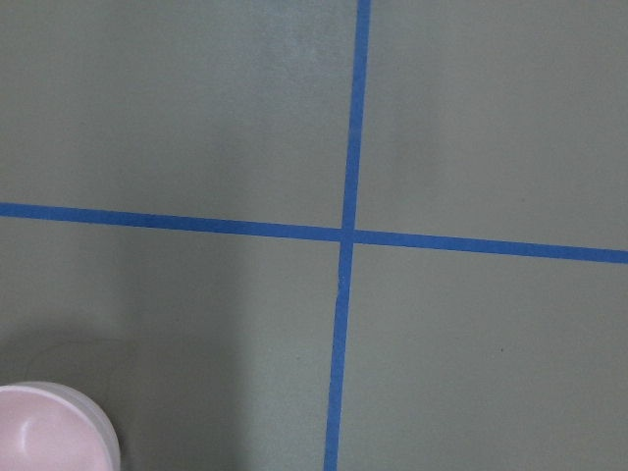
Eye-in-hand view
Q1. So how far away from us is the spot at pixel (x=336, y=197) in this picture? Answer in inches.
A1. approx. 13.3 inches

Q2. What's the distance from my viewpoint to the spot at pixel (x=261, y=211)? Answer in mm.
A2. approx. 336 millimeters

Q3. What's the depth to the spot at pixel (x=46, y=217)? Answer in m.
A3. approx. 0.327 meters

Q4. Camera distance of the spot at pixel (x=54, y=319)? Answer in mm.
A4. approx. 329 millimeters

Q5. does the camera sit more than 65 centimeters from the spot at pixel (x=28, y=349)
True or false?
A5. false

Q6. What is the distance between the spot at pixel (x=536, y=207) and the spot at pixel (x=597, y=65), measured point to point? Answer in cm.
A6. approx. 12.0 centimeters

